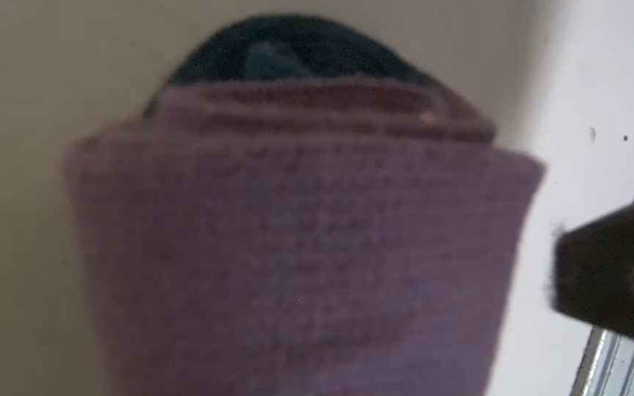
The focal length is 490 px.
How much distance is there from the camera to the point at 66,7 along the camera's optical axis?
2.71 inches

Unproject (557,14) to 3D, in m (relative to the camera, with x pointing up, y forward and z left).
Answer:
(0.048, 0.139, -0.067)

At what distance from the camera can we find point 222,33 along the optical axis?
83 millimetres

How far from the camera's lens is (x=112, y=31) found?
73mm

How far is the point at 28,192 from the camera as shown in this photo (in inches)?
2.75

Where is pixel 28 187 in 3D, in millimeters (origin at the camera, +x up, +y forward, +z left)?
(1, 70, 41)

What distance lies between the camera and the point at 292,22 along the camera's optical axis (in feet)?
0.295

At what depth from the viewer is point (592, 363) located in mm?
198

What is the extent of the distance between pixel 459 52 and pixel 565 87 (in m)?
0.051

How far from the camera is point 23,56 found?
0.067m

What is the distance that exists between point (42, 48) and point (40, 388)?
4.8 centimetres

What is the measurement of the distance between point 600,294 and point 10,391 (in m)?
0.106

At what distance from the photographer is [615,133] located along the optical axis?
174mm

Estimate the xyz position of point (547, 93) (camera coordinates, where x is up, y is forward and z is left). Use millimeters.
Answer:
(28, 143, -67)

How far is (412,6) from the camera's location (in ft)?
0.350

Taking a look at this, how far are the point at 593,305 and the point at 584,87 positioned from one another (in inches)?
3.28
